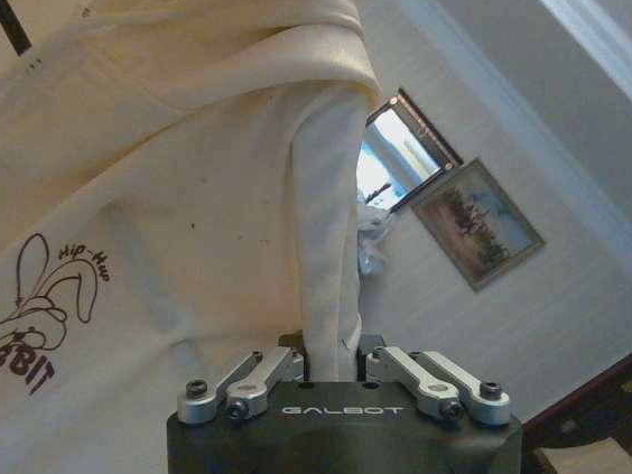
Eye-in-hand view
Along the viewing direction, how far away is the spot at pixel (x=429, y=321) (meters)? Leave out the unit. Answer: 3.34
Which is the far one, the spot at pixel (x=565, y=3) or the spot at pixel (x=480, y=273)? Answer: spot at pixel (x=480, y=273)
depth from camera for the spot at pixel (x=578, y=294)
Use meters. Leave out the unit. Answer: 3.19
